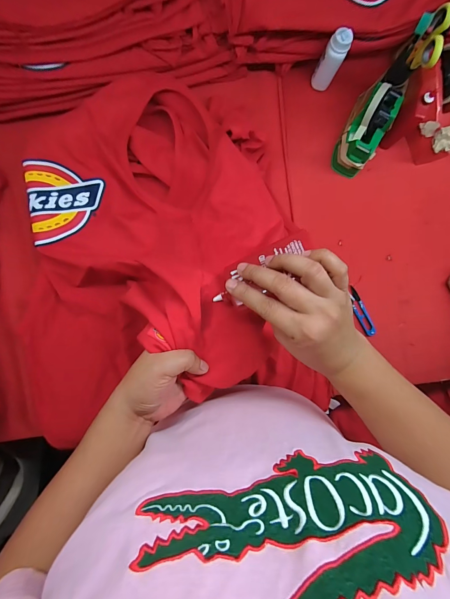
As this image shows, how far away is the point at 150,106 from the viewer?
541mm

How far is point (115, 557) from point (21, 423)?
1.372 ft

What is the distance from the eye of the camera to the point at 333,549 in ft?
0.585

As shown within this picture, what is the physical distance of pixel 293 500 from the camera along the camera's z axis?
21.1cm

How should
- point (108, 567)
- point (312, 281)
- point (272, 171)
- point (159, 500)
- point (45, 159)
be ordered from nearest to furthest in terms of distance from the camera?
point (108, 567) → point (159, 500) → point (312, 281) → point (45, 159) → point (272, 171)

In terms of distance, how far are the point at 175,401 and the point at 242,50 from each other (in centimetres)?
59.6

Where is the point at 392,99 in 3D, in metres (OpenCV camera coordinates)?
(0.302, -0.362, 0.532)

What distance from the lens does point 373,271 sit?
0.594 meters

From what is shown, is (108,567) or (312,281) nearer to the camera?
(108,567)

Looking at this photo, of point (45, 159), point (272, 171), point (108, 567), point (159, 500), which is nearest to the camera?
point (108, 567)

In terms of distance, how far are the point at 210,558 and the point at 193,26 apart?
0.687 meters

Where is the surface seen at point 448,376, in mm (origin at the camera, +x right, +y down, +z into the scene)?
(453, 156, 600)

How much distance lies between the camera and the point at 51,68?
1.602 feet

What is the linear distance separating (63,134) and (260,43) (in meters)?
0.370

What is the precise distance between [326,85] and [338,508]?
703mm

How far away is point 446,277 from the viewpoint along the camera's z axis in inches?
23.69

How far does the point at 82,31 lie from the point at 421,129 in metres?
0.625

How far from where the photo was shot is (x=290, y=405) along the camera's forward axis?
0.368 m

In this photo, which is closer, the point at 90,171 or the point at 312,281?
the point at 312,281

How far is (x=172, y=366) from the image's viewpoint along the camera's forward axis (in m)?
0.310

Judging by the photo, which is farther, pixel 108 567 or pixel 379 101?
pixel 379 101

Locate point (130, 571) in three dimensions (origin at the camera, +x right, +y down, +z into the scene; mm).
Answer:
(-57, 164, 178)

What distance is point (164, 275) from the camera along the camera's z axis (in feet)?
1.198
